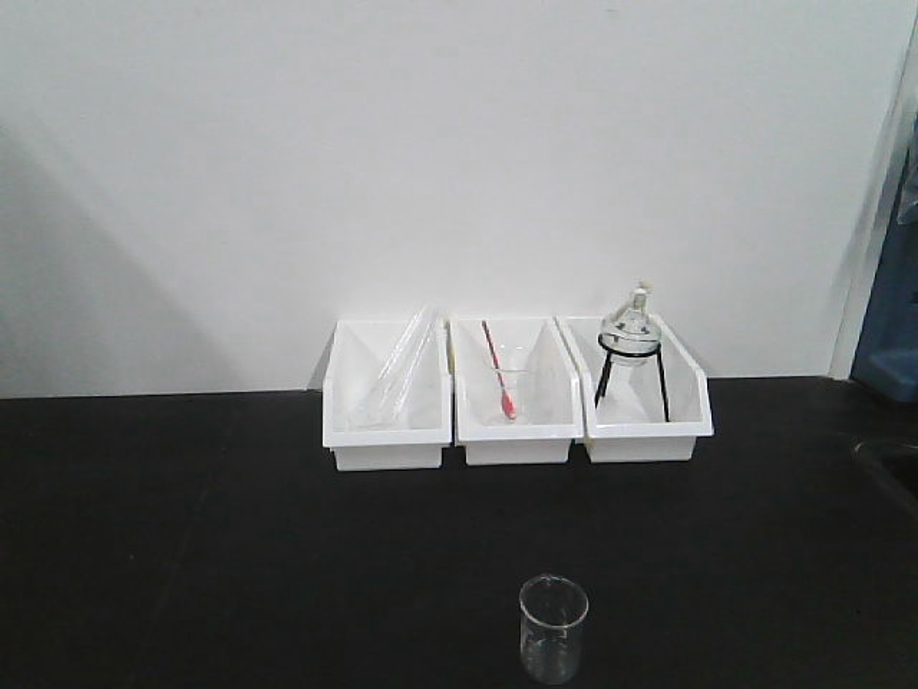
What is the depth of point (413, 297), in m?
1.02
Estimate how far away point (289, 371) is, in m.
1.05
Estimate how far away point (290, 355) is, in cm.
104.2
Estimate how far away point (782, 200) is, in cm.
100.1
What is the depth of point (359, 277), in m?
1.00
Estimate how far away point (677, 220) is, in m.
1.00
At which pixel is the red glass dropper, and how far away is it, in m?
(507, 401), 0.988 m
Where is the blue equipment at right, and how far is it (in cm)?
(885, 366), 105.0 cm
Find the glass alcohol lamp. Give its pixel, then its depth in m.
(631, 323), 0.916 m
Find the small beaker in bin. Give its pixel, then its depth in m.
(509, 386), 1.012 m
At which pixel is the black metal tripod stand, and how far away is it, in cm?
(603, 382), 105.6 cm
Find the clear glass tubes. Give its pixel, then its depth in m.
(393, 363), 1.027 m
